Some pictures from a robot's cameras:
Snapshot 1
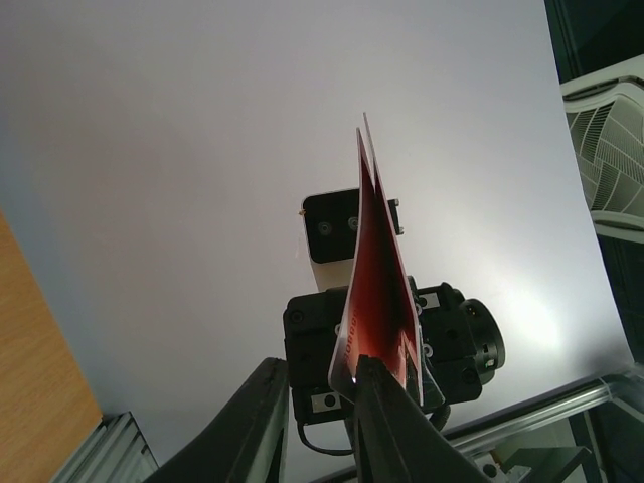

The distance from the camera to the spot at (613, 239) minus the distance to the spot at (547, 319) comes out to one hundred twelve centimetres.
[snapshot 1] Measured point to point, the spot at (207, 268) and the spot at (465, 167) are forty-eight centimetres apart.
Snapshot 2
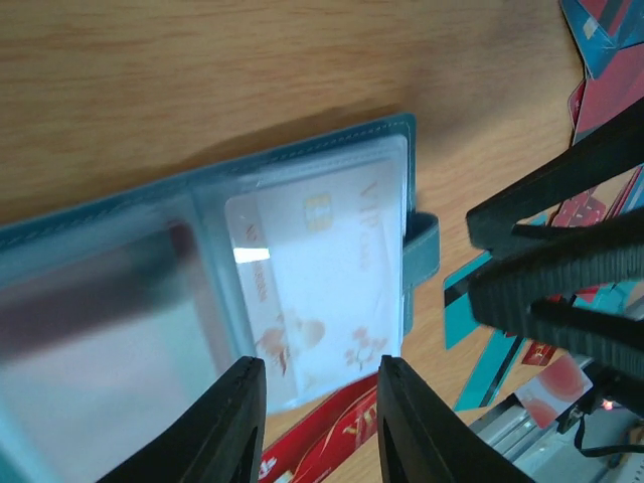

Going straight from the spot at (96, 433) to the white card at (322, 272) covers eight centimetres.
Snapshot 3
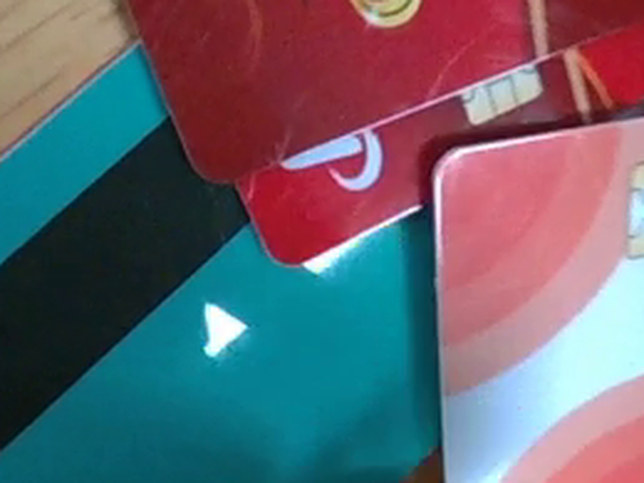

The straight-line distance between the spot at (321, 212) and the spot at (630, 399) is five centimetres.
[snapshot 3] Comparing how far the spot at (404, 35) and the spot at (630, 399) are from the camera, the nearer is the spot at (404, 35).
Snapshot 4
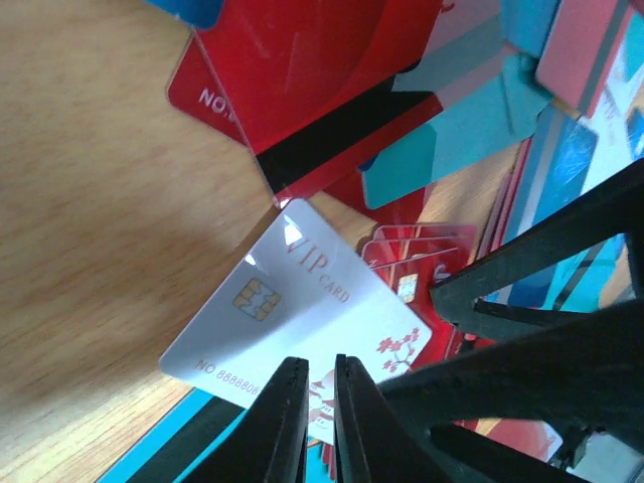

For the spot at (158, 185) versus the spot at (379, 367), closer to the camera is the spot at (158, 185).
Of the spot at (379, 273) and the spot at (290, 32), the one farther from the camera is the spot at (379, 273).
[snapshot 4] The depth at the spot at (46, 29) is six centimetres.
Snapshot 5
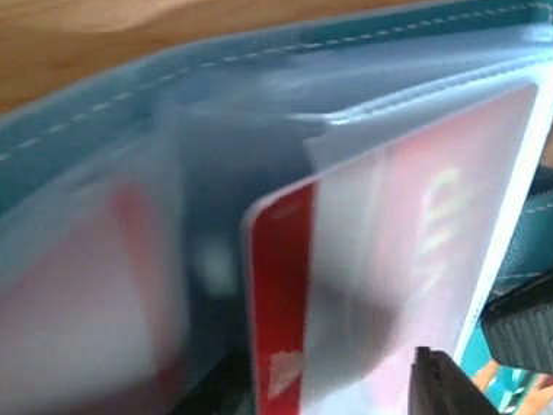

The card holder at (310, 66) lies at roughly seven centimetres from the camera.
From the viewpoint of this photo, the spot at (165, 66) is seven centimetres away.
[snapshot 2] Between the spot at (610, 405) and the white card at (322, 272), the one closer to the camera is the white card at (322, 272).
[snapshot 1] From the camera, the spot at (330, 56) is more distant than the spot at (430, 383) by forty-six centimetres.
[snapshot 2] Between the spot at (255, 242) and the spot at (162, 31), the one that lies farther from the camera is the spot at (255, 242).
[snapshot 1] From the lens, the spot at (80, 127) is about sixty-two centimetres away.
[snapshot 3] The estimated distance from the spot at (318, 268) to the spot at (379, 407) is two centimetres.
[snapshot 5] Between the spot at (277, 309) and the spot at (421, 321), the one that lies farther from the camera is the spot at (421, 321).
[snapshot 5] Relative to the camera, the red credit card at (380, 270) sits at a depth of eight centimetres.
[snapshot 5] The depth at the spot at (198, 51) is seven centimetres.
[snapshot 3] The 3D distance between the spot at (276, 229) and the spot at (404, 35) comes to two centimetres.
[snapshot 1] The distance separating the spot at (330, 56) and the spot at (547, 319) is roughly sixty-one centimetres.
